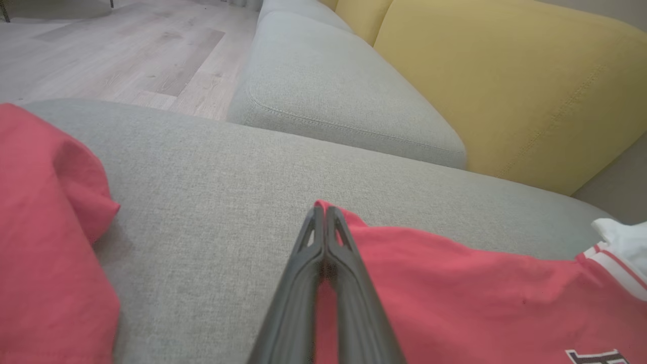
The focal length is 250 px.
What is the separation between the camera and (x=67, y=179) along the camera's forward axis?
127 mm

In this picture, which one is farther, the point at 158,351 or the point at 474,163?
the point at 474,163

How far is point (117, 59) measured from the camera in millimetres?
1092

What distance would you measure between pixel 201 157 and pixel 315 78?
39.5 centimetres

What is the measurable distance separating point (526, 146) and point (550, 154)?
0.055 m

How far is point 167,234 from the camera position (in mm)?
165

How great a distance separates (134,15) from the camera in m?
1.593

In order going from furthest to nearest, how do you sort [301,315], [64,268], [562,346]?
[562,346] > [64,268] > [301,315]

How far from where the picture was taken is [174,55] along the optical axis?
131.3 cm

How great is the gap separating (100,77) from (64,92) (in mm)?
175

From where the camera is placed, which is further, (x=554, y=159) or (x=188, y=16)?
(x=188, y=16)

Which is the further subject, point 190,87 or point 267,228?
point 190,87

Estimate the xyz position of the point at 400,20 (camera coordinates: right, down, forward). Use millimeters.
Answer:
(350, -787, 1106)

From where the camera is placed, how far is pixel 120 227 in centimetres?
16.0

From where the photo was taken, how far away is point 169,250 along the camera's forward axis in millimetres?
157

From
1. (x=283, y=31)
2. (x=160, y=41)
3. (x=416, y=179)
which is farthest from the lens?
(x=160, y=41)

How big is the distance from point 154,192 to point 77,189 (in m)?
0.059

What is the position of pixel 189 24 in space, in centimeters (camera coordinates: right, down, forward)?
(-100.9, -126.8, 180.2)

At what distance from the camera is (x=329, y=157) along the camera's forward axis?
12.03 inches

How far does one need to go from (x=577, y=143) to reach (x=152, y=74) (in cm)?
151.8

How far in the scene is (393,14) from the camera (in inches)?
46.52

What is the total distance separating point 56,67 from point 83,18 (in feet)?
2.470

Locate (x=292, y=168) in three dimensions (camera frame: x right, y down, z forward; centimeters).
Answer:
(-3.3, -2.6, 26.1)
